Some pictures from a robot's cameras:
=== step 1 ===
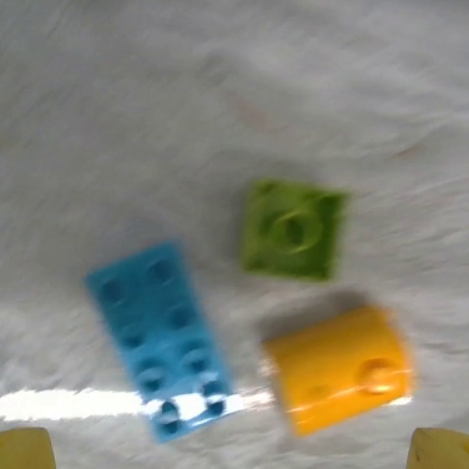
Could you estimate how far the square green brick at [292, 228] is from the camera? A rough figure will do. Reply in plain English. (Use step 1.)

Along the camera's viewing axis, the square green brick at [292, 228] is 0.16 m out.

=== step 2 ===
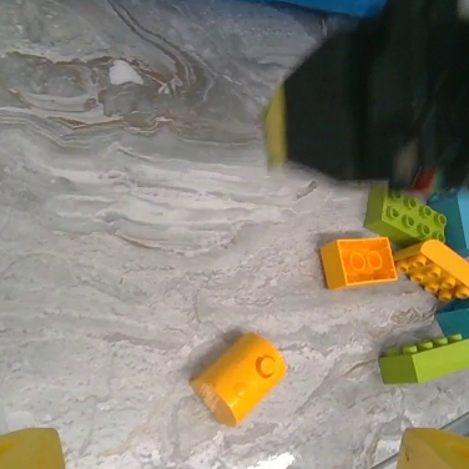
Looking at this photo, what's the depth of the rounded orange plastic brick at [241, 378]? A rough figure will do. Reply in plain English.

Measured from the camera, the rounded orange plastic brick at [241, 378] is 0.27 m away.

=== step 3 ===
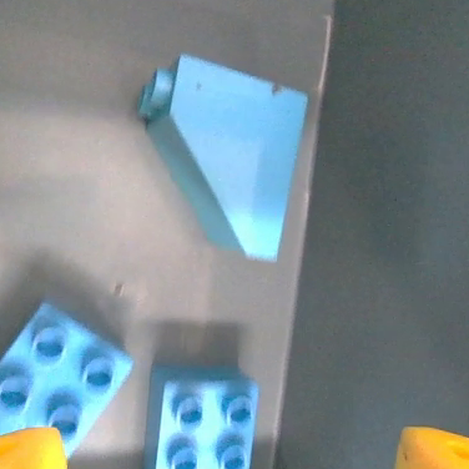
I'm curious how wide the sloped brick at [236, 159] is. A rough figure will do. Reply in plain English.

To grasp the sloped brick at [236, 159], the gripper must open about 0.04 m.

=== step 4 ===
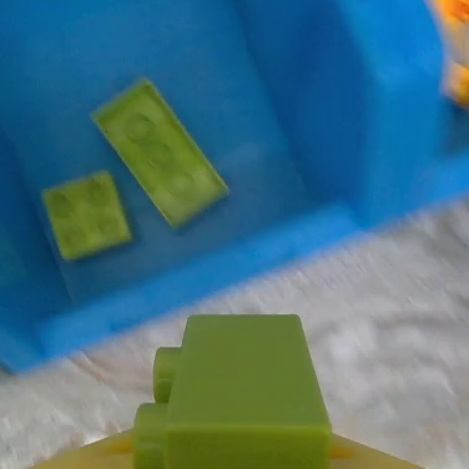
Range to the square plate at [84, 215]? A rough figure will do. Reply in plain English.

The estimated depth of the square plate at [84, 215] from the camera is 0.22 m.

